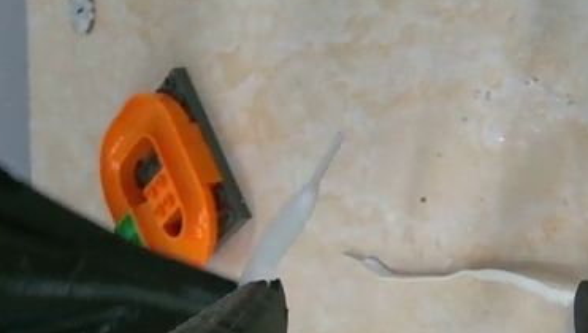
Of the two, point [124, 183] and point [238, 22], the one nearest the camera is point [238, 22].
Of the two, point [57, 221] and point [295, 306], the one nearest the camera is point [57, 221].
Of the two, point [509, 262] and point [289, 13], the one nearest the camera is point [509, 262].
